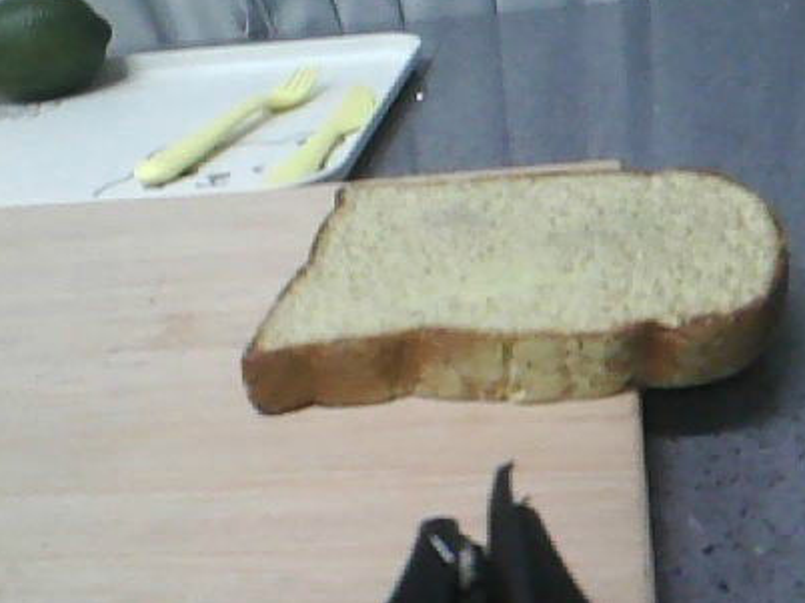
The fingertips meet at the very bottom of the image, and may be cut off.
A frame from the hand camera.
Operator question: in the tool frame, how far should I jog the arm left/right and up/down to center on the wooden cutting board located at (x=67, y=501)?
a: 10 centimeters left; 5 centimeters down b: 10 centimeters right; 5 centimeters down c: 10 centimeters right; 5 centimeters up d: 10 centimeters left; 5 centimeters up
a: 10 centimeters left; 5 centimeters down
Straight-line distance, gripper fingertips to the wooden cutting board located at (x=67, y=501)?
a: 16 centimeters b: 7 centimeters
a: 16 centimeters
